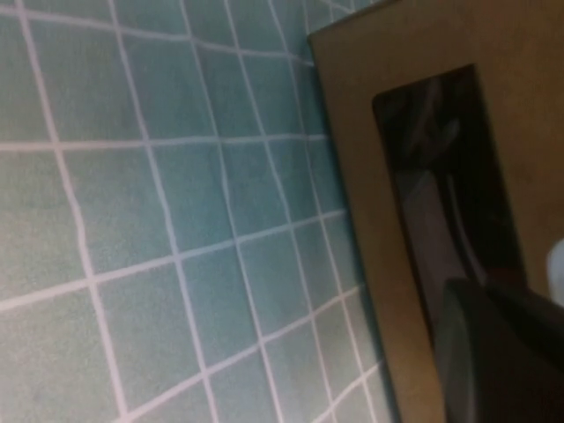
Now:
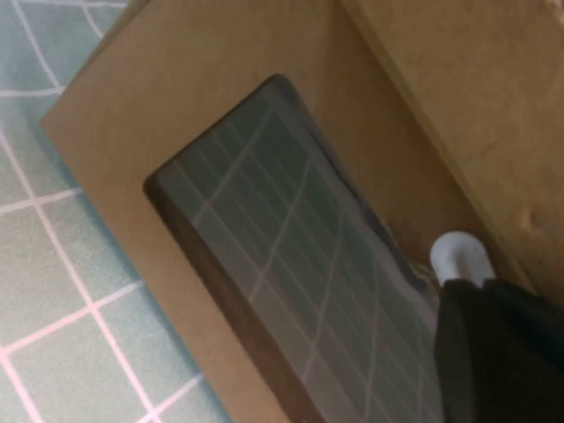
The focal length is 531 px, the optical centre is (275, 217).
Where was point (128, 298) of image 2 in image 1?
[331, 220]
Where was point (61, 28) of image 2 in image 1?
[314, 16]
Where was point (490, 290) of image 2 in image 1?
on the gripper
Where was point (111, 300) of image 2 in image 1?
[324, 217]
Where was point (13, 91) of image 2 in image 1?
[293, 56]
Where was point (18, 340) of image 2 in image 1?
[287, 224]
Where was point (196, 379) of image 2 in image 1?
[357, 288]
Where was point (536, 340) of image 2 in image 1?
on the gripper
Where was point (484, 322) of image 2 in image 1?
on the gripper
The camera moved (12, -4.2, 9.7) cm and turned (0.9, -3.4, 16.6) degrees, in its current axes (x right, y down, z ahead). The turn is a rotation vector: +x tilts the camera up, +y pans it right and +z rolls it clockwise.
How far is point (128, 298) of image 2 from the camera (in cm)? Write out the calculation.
Match in image 1: (331, 220)
Lens distortion: small
Corrected for the turn = (331, 220) rotated by (-0.9, 3.4, -16.6) degrees = (362, 207)
Shift in x = 362 - 128 = 234 px
Pixels from centre = 362 - 275 = 87 px
Depth = (focal length * move right - pixels from centre * move ahead) / shift = (531 * 12 - 87 * 9.7) / 234 = (6372 - 843.9) / 234 = 5528.1 / 234 = 23.6 cm
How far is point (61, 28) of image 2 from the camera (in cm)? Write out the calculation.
Match in image 1: (314, 16)
Lens distortion: small
Corrected for the turn = (314, 16) rotated by (-0.9, 3.4, -16.6) degrees = (287, 18)
Shift in x = 287 - 61 = 226 px
Pixels from centre = 287 - 275 = 12 px
Depth = (focal length * move right - pixels from centre * move ahead) / shift = (531 * 12 - 12 * 9.7) / 226 = (6372 - 116.4) / 226 = 6255.6 / 226 = 27.7 cm
